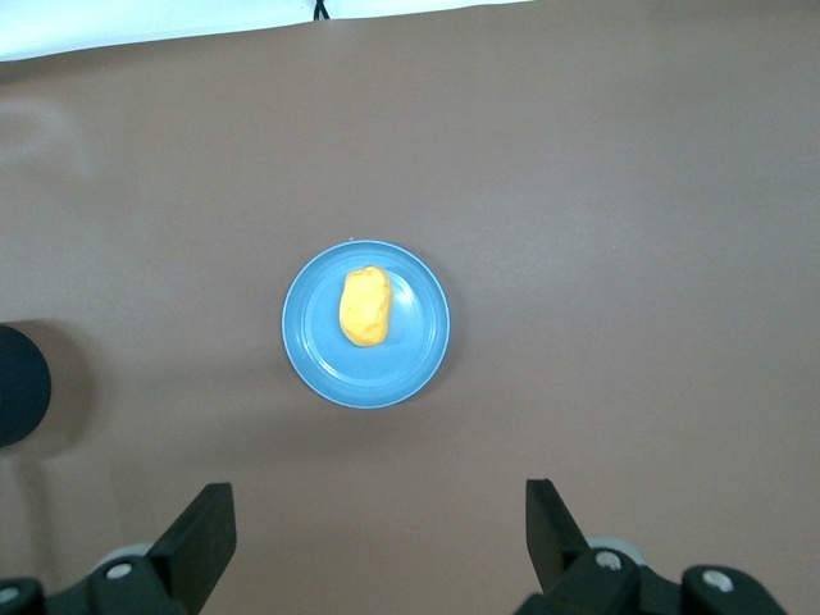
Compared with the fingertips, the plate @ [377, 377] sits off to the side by 1 inch left.
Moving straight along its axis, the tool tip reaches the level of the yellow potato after 16 inches.
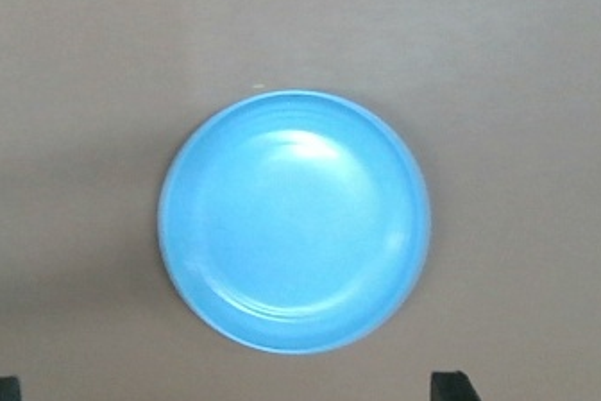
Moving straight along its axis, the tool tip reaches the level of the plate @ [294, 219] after 14 inches.
